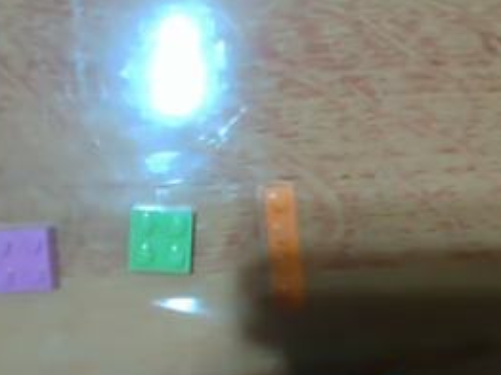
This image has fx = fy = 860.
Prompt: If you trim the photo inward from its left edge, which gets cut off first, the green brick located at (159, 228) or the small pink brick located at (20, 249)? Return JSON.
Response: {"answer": "the small pink brick"}

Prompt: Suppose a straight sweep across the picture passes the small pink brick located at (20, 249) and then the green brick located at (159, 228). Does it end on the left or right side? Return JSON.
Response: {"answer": "right"}

